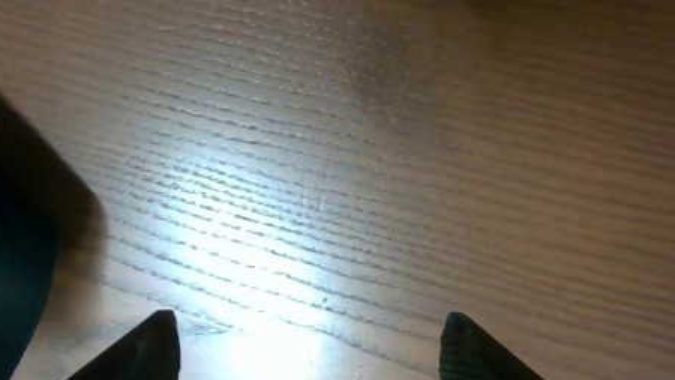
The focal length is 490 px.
What distance separates the surface at 158,168 from the camera?
1. 72cm
2. 36cm
3. 18cm
4. 143cm
Answer: 3. 18cm
What distance separates the surface at 510,215 from the camera?
1. 34cm
2. 18cm
3. 66cm
Answer: 2. 18cm
What distance separates the surface at 432,75 from the camera?
1. 8cm
2. 16cm
3. 4cm
Answer: 2. 16cm
What distance separates the surface at 522,332 from the camera?
1. 19cm
2. 12cm
Answer: 1. 19cm
What distance separates the surface at 264,193 from the camera?
1. 35cm
2. 18cm
3. 9cm
Answer: 2. 18cm
What distance separates the surface at 60,12 from the camera?
1. 16cm
2. 9cm
Answer: 1. 16cm
